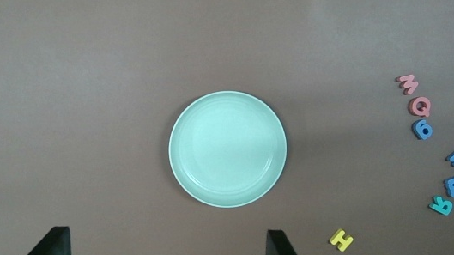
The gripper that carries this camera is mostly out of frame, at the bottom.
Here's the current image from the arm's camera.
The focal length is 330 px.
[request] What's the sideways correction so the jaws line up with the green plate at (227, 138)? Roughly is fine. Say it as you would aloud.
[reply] seventy-six millimetres to the right
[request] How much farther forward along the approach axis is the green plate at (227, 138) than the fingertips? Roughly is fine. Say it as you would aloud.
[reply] four hundred seventeen millimetres
